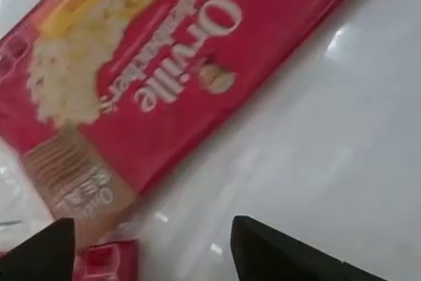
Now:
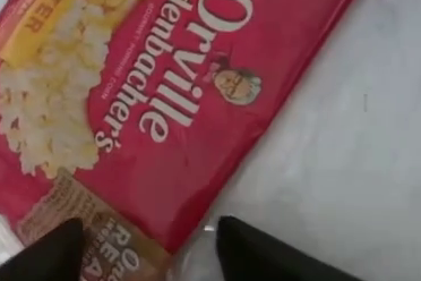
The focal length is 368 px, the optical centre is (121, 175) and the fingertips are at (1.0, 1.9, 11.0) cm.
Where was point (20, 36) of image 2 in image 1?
[59, 14]
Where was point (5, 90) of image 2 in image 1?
[38, 54]
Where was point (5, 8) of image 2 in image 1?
out of view
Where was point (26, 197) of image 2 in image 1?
[35, 138]
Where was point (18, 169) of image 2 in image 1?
[34, 116]
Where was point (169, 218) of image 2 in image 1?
[142, 170]
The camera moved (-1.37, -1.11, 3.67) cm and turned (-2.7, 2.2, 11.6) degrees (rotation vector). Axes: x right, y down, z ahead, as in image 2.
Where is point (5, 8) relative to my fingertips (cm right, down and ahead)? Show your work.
Same point in image 1: out of view, so can't triangulate
Estimated depth ~ 11.9 cm
Right of the camera = (x - centre x) * depth / focal length = (5 - 121) * 11.9 / 368 = -3.8 cm
Down from the camera = (y - centre y) * depth / focal length = (8 - 175) * 11.9 / 368 = -5.4 cm
From the fingertips = (right, down, depth) - fingertips = (-3.8, -5.4, 11.9) - (1.0, 1.9, 11.0) = (-4.8, -7.3, 0.9) cm
If I closed now, would that point be between the fingertips? no
